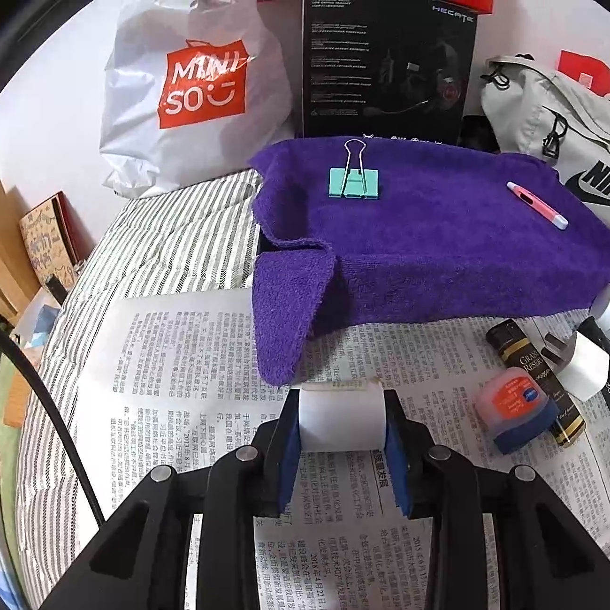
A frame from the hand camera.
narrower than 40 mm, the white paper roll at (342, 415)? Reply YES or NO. YES.
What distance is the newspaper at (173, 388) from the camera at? 123 mm.
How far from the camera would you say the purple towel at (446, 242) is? 195 mm.
